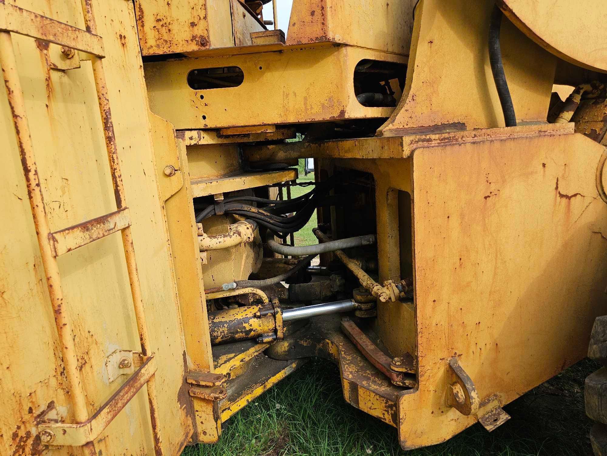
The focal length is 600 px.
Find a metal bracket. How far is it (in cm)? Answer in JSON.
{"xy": [99, 415], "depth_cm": 206.5}
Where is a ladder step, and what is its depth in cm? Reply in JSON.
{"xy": [88, 231], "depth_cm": 208.2}
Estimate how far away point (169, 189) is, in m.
2.726
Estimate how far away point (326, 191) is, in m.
3.801
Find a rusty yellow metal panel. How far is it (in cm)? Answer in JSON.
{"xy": [264, 88], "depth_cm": 305.8}
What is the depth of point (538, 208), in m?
2.914
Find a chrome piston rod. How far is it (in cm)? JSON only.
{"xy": [318, 310], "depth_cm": 340.1}
